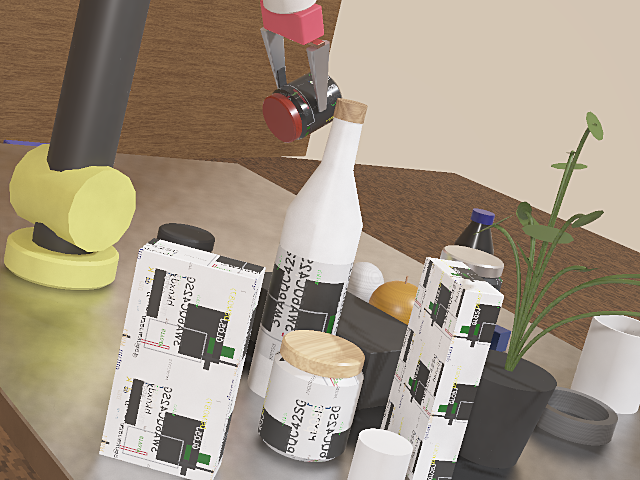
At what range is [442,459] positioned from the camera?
37.38 inches

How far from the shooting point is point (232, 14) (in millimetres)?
5710

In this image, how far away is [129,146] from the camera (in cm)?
541.4

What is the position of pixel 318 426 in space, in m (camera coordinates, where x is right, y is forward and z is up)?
(-0.001, 0.925, -0.163)

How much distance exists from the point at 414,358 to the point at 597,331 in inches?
14.16

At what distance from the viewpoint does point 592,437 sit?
44.40 inches

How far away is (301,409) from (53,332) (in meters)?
0.311

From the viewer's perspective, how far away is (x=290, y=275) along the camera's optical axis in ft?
3.350

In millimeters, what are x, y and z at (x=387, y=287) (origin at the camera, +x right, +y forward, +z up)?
(82, 1294, -58)

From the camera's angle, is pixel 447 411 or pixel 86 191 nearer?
pixel 447 411

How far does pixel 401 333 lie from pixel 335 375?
9.27 inches

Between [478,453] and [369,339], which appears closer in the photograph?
[478,453]

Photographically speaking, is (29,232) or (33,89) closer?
(29,232)

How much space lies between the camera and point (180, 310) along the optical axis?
0.829 metres

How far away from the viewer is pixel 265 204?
1.848 metres

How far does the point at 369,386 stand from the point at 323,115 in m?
0.548

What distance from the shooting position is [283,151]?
6.505 meters
